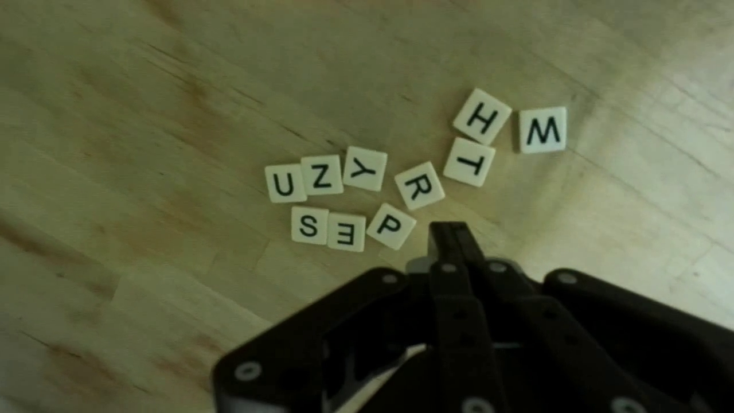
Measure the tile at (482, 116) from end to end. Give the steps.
True span ≈ 1.9 cm
Edges: (470, 136), (494, 98)
Span in the image = √((494 − 470)² + (136 − 98)²) = 45 px
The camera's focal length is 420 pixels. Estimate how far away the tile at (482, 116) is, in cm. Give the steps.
Distance = focal length × true span / span in the image = 420 × 1.9 / 45 = 17.7 cm
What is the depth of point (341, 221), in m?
0.208
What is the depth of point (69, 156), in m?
0.221
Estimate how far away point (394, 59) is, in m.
0.184
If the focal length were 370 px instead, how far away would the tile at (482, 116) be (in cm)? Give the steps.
Distance = focal length × true span / span in the image = 370 × 1.9 / 45 = 15.6 cm
